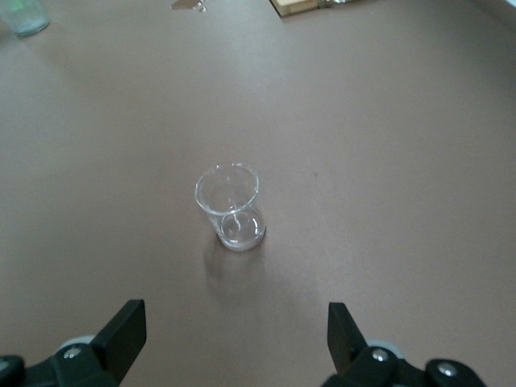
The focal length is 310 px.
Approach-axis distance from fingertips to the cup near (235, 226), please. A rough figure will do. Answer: 12 centimetres
